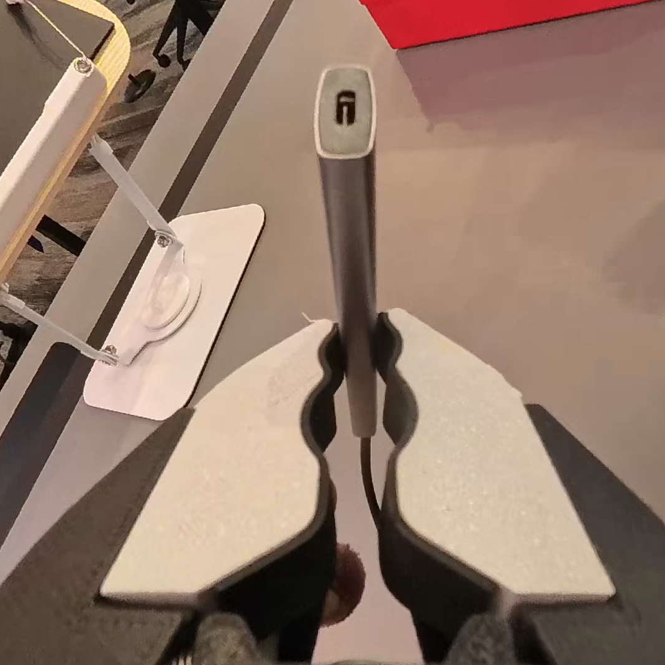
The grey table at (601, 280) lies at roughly 0.28 metres from the camera.
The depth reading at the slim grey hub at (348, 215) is 0.09 metres.
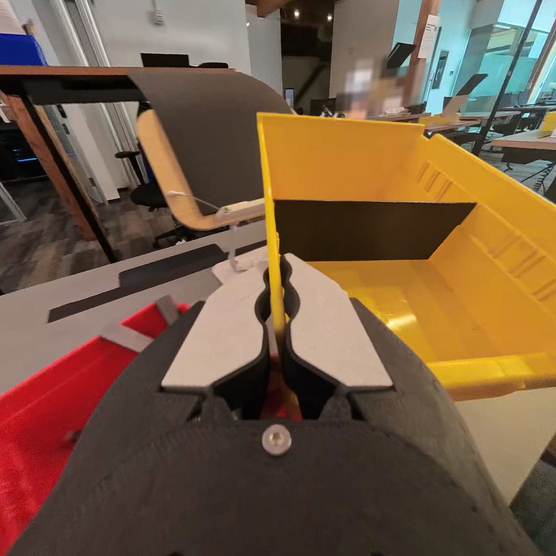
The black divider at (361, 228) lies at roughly 0.23 metres from the camera.
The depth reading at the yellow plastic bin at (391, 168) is 0.32 metres.
